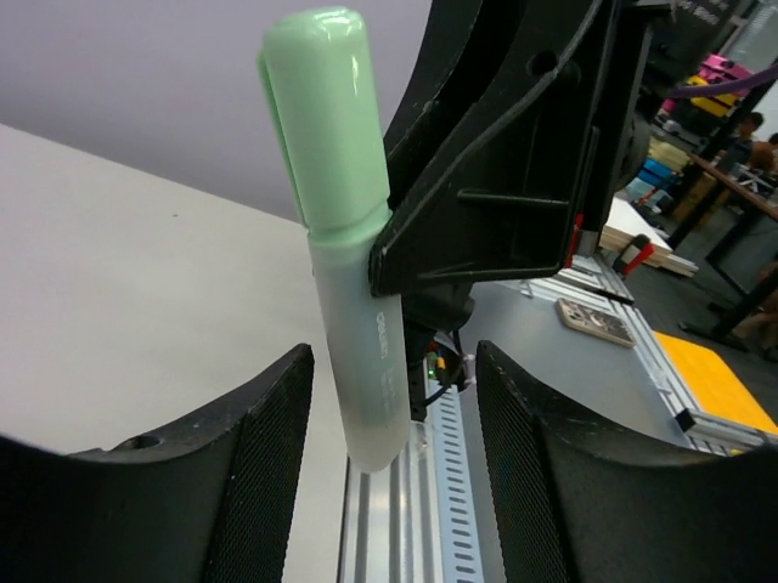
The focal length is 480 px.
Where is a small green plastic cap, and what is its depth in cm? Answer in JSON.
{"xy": [314, 63], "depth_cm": 8.4}
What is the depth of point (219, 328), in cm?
52.6
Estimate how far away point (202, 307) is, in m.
0.539
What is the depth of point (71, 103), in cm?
70.2
